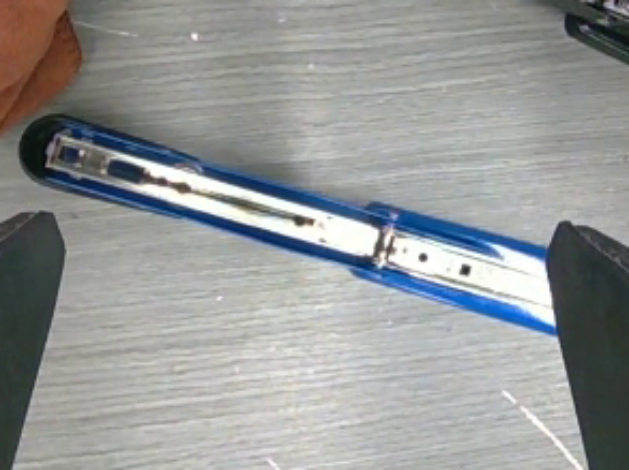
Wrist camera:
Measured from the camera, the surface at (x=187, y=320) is 13.8 in away.
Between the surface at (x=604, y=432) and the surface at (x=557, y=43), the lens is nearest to the surface at (x=604, y=432).
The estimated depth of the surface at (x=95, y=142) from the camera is 12.3 in.
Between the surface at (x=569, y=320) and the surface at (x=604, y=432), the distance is 0.8 in.
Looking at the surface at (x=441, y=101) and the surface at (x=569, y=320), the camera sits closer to the surface at (x=569, y=320).
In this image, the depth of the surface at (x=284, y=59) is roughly 13.6 in.
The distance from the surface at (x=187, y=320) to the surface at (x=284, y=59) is 4.5 in.
